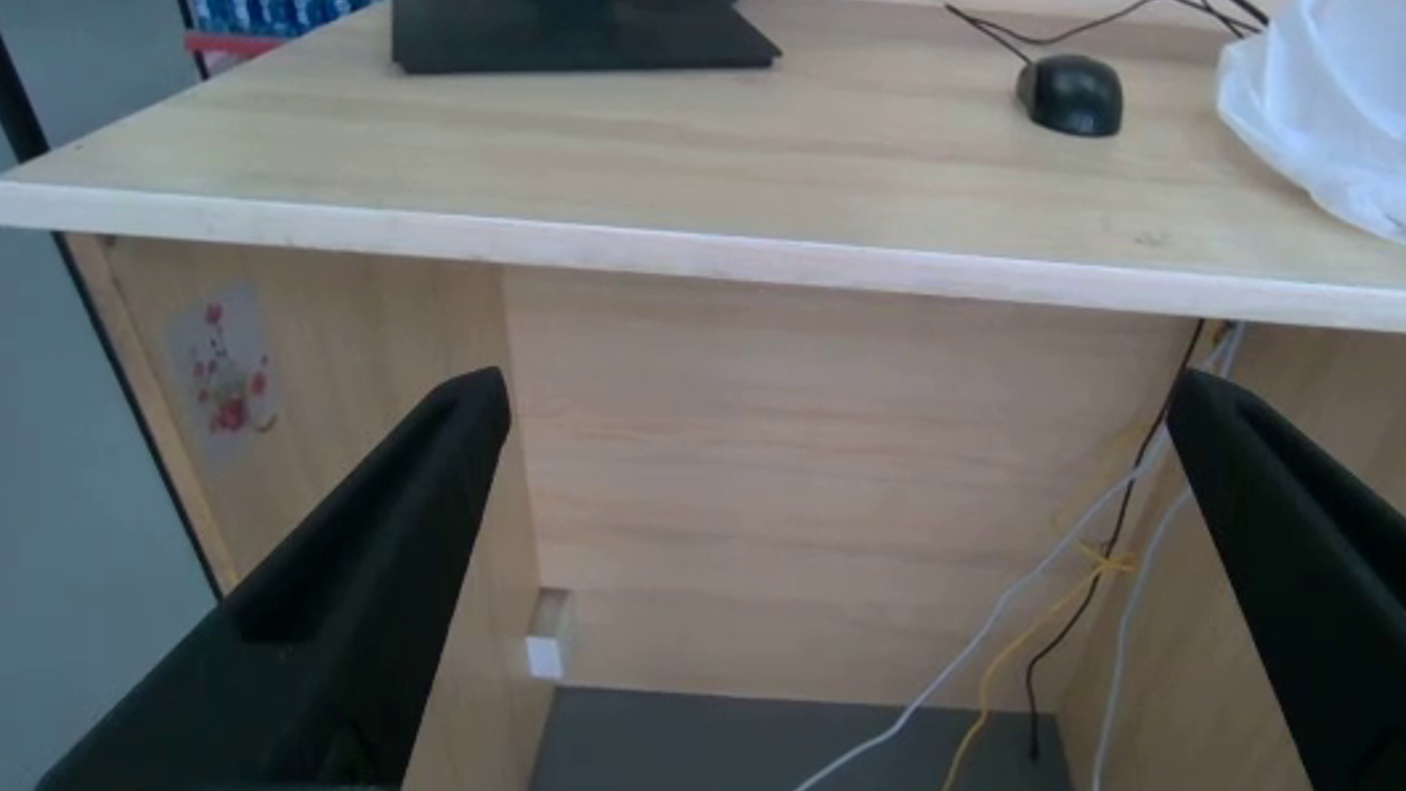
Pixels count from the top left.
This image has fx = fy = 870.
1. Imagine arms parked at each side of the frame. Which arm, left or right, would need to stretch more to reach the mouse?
left
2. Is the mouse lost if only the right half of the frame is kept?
no
